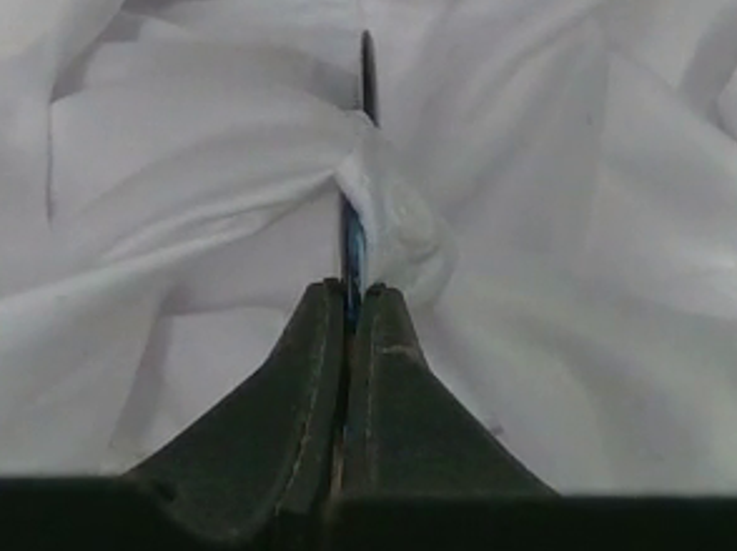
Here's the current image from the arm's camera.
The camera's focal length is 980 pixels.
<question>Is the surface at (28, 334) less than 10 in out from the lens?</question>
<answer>yes</answer>
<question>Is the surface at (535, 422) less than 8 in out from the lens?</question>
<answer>no</answer>
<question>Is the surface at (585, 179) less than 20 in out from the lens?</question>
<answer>yes</answer>
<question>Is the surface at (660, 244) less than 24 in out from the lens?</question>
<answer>yes</answer>
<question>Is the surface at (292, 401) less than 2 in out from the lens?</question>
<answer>no</answer>
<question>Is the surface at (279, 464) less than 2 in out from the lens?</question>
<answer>no</answer>
